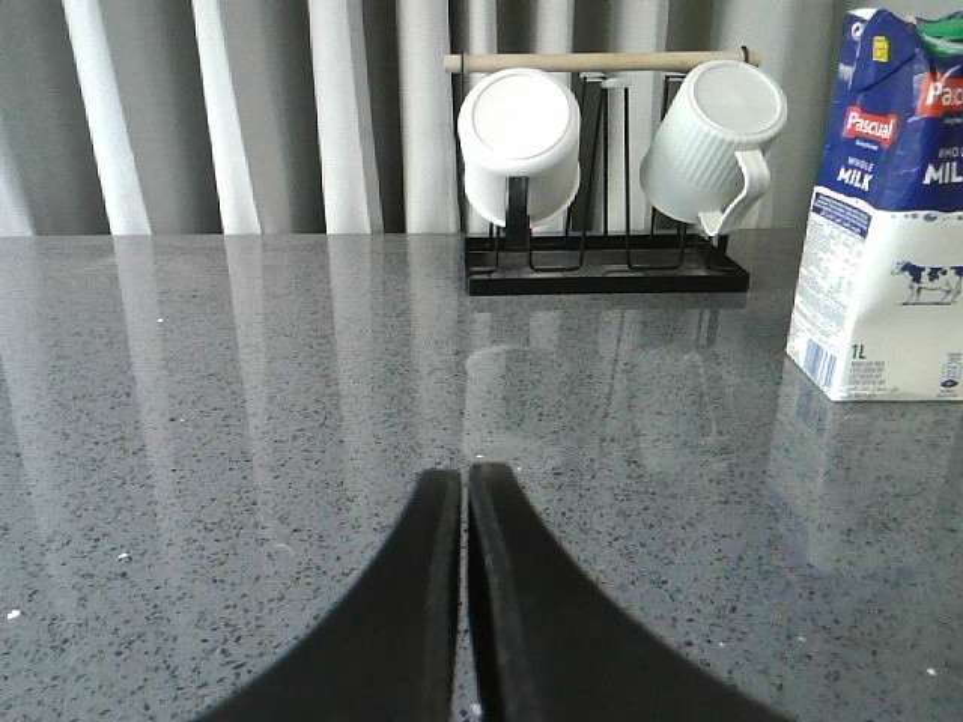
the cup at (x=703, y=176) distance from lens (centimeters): 53
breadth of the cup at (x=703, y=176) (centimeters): 8
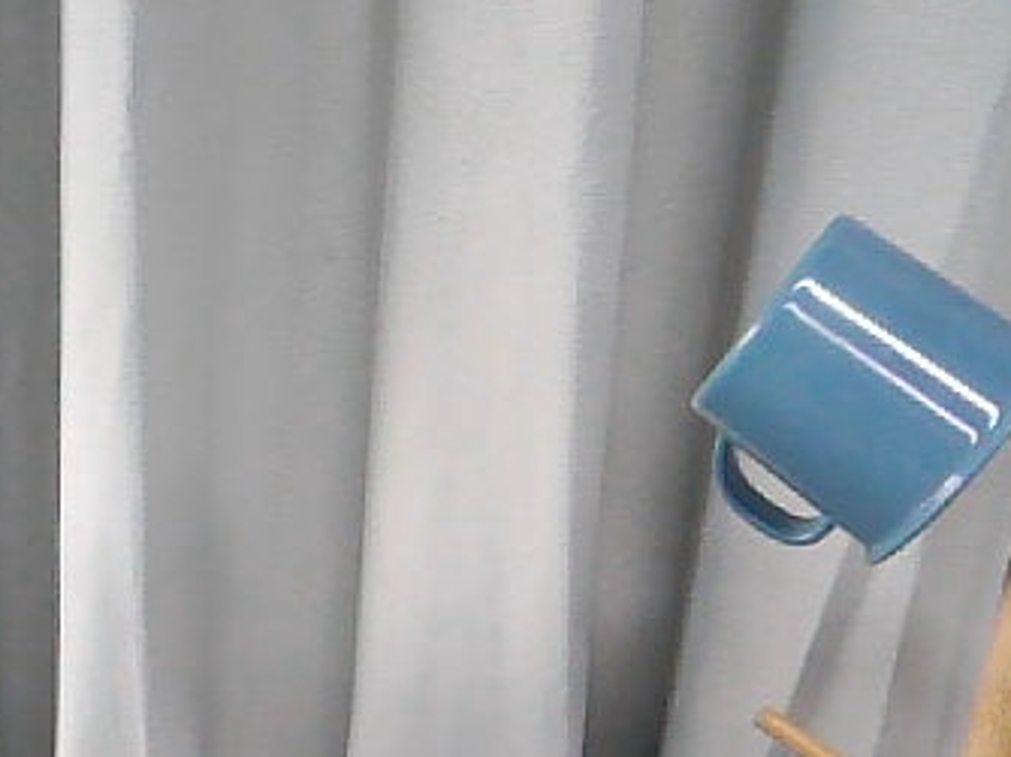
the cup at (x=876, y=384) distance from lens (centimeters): 37
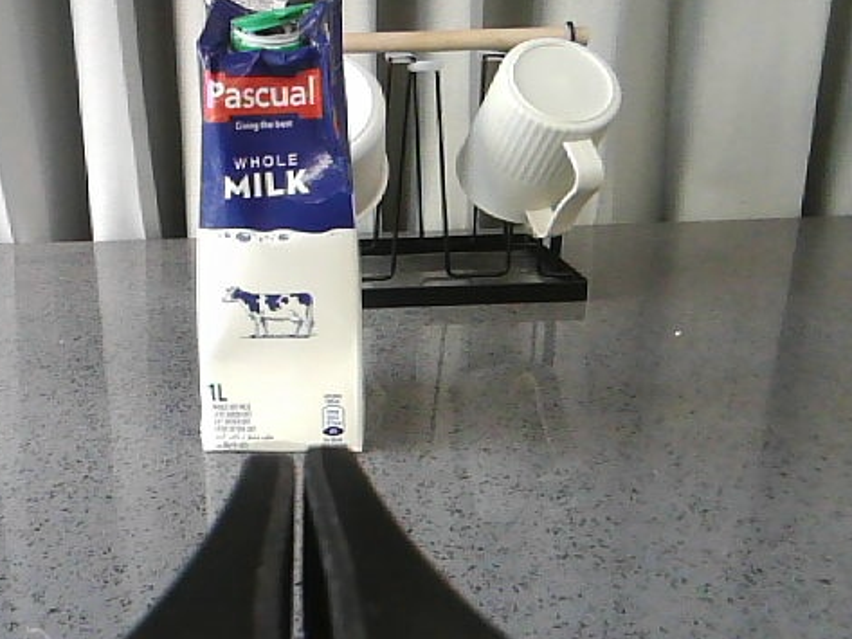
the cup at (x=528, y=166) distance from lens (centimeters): 55
